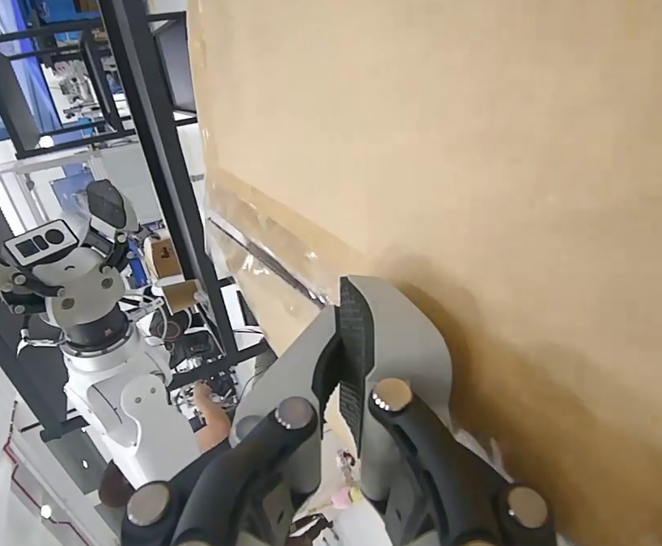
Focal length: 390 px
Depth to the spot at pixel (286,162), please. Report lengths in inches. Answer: 6.0in
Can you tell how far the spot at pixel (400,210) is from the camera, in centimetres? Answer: 10.6cm
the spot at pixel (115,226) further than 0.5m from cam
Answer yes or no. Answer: No
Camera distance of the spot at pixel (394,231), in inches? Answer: 4.3in
